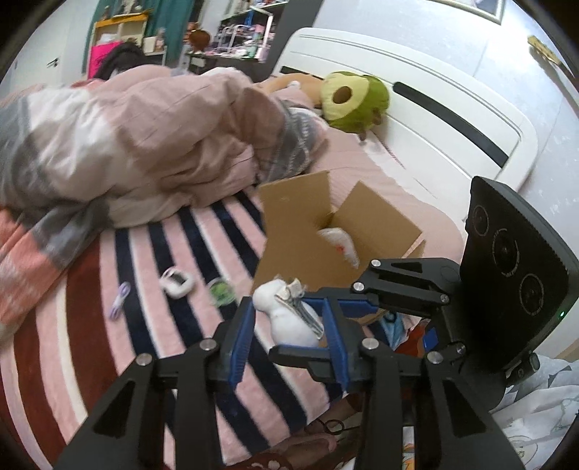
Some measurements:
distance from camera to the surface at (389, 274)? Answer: 144 millimeters.
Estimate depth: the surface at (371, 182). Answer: 569 millimeters.
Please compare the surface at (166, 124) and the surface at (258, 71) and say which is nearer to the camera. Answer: The surface at (166, 124).
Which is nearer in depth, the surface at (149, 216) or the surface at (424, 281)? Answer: The surface at (424, 281).
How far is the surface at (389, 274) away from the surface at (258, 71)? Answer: 1547 millimeters.
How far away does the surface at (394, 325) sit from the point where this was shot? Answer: 364 millimeters.
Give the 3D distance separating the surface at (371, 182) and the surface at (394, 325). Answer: 385 millimeters.
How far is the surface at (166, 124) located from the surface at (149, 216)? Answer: 174 millimeters.
